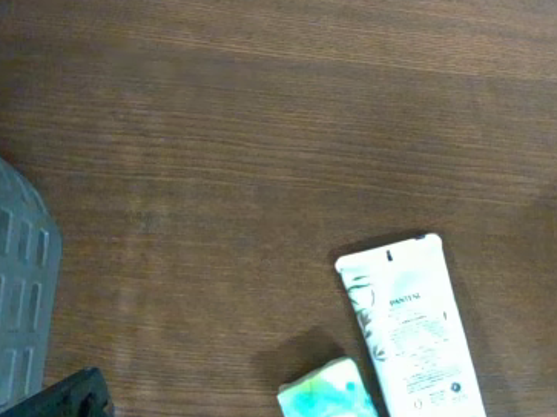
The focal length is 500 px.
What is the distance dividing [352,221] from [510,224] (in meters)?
0.120

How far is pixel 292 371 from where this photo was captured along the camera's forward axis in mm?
337

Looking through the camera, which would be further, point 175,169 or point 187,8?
point 187,8

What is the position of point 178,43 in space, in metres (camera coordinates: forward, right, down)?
(0.405, -0.075, -0.127)

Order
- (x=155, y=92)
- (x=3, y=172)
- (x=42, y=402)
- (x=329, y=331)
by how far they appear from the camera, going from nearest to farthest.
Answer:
1. (x=42, y=402)
2. (x=3, y=172)
3. (x=329, y=331)
4. (x=155, y=92)

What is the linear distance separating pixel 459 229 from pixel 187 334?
0.206 metres

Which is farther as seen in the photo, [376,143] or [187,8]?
[187,8]

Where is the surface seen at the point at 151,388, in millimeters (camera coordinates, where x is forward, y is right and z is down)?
(341, -82, 119)

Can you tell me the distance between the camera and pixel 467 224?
354 mm

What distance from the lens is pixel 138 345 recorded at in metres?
0.349

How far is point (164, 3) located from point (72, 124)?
4.70 inches

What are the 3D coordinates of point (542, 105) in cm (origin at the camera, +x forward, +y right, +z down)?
(37.3, 21.2, -8.4)

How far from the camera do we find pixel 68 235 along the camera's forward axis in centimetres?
37.1

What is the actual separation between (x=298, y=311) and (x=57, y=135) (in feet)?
0.710

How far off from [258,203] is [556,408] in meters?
0.256

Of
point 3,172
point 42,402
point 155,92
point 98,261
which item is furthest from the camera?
point 155,92

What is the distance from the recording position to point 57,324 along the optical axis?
1.167 feet

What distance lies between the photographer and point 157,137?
386mm

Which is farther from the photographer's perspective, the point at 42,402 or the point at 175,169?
the point at 175,169

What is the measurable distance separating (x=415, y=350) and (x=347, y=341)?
0.165 feet

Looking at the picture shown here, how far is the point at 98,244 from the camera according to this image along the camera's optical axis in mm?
368

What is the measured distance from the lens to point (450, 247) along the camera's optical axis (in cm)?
35.1

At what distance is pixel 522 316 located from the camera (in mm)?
335
